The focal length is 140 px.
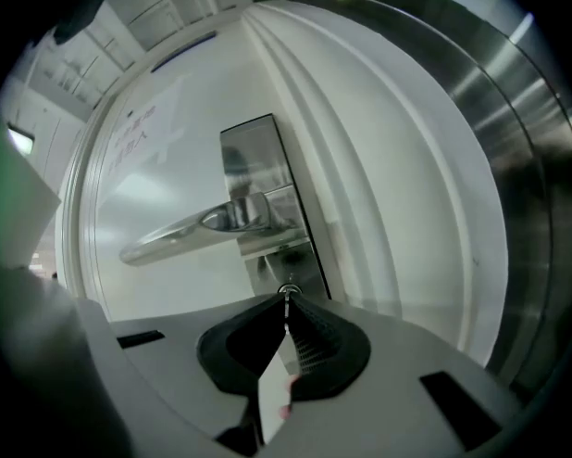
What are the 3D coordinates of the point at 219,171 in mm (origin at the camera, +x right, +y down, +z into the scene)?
(-75, -64, 143)

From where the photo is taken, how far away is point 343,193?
9.7cm

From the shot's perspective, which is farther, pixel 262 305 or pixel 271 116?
pixel 271 116

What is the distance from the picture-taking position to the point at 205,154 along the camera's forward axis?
5.79 inches

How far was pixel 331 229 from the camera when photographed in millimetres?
115

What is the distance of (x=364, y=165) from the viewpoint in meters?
0.091

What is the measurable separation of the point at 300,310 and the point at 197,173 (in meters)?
0.180

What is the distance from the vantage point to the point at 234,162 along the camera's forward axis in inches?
5.38

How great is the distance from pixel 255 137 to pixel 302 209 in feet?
0.311

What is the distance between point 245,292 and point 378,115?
0.203 metres

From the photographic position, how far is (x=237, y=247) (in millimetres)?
136

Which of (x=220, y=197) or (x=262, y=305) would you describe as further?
(x=220, y=197)

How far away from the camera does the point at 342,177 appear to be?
97 millimetres

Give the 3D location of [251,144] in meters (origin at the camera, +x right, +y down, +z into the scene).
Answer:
(-0.038, -0.092, 0.135)

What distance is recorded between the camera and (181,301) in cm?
14.1

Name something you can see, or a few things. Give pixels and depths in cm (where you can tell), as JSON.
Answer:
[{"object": "key", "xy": [288, 291]}, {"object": "door handle", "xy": [205, 224], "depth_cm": 6.8}]

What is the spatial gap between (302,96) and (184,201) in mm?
174

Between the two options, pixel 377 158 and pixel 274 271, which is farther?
pixel 274 271
